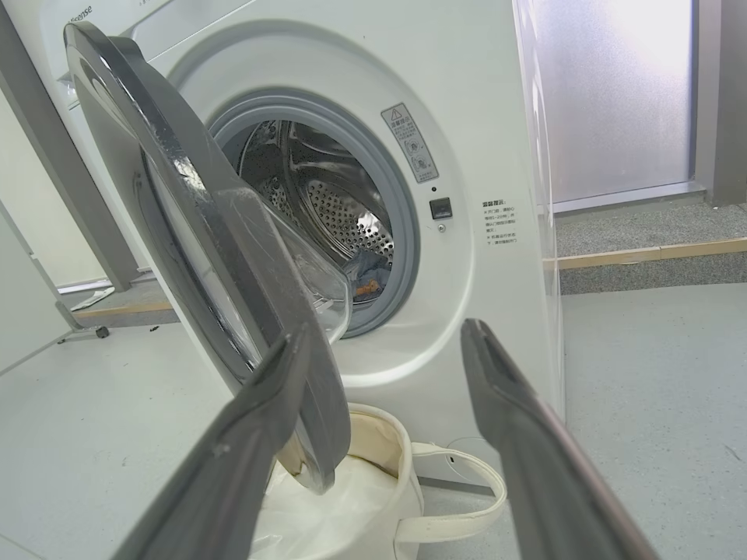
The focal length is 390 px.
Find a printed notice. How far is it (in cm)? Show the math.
Position in the image: (396, 115)
Opposite edges: (392, 107), (430, 179)
Apparent size = √((430 - 392)² + (179 - 107)²) = 81 px
True size ≈ 8.4 cm
Depth = focal length × true size / apparent size = 390 × 8.4 / 81 = 40.4 cm
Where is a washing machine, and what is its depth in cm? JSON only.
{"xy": [361, 102], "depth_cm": 40.6}
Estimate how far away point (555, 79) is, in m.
1.122
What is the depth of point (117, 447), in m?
1.064
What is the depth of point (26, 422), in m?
1.375
